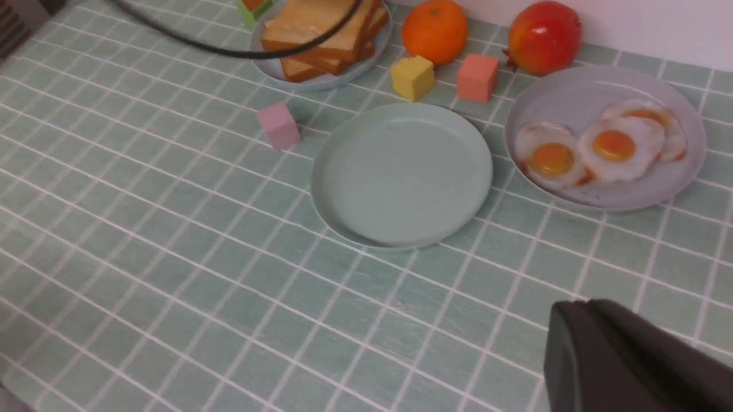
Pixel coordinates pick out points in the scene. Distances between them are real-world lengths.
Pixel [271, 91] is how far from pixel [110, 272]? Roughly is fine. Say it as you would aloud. Twenty-eight centimetres
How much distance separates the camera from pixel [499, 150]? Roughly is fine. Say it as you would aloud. Fifty-five centimetres
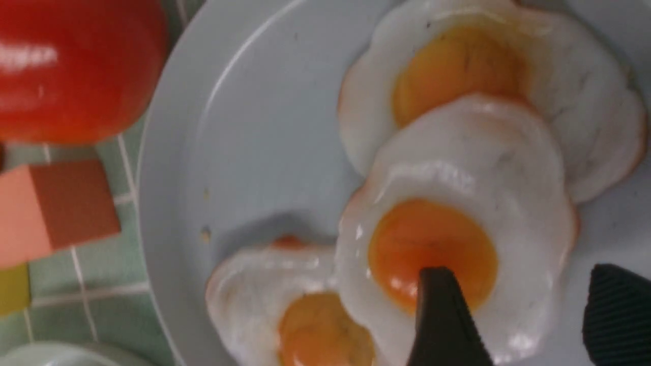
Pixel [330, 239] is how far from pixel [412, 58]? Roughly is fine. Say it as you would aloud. Seven centimetres
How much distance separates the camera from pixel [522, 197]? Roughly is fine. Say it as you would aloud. Thirteen centimetres
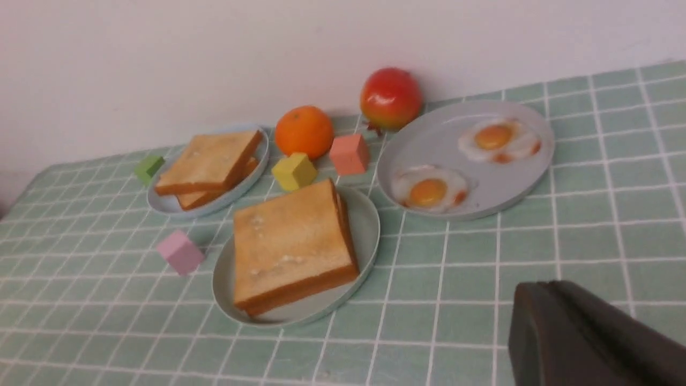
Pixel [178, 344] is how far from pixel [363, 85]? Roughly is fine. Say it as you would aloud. Thirty-six centimetres
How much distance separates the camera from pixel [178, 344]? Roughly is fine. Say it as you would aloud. Forty-nine centimetres
